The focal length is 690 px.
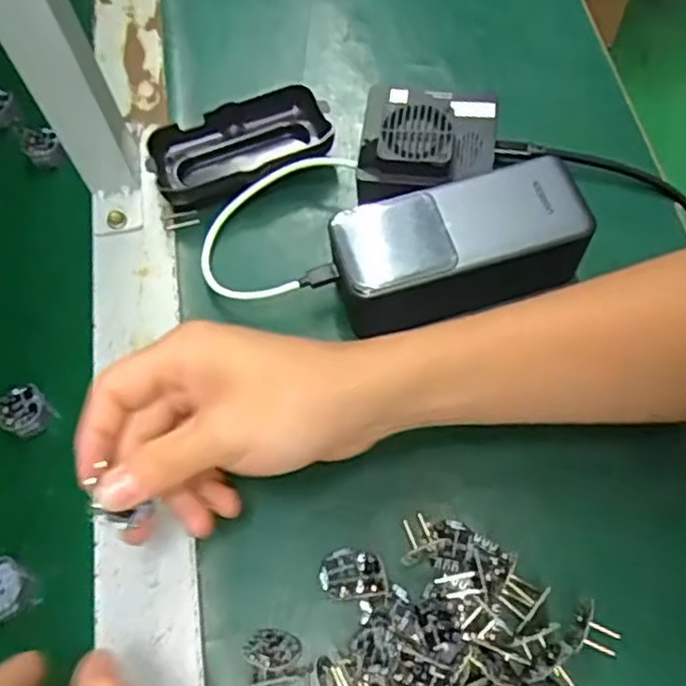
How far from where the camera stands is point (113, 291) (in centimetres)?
40.1

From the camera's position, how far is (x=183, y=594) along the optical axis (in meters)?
0.330

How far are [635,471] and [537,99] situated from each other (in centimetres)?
27.1

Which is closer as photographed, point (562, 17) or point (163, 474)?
point (163, 474)

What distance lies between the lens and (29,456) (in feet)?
1.235

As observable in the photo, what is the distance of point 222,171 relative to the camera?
1.418ft

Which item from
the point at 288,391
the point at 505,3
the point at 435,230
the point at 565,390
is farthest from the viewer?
the point at 505,3

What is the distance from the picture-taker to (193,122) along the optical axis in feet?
1.412

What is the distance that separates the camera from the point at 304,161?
1.334 feet

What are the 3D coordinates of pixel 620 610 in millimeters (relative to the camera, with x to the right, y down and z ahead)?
(129, 124, 321)

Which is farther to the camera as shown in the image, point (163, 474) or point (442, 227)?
point (442, 227)

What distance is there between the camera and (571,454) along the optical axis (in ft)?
1.154

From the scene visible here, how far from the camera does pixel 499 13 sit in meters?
0.460

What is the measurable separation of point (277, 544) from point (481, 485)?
0.105 meters

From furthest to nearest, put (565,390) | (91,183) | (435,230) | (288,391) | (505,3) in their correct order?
(505,3) > (91,183) > (435,230) > (565,390) > (288,391)

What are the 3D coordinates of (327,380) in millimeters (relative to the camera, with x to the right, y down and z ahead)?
(-6, 15, 282)

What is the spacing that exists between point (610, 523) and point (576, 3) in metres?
0.333

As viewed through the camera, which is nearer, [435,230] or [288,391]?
[288,391]

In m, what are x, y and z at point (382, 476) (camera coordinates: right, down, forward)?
(0.020, 0.068, 0.351)

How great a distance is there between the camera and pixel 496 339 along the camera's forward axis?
0.982 feet

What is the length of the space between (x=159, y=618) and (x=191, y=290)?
17.3 cm

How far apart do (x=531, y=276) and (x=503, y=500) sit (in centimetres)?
11.8

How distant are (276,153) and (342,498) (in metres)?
0.223
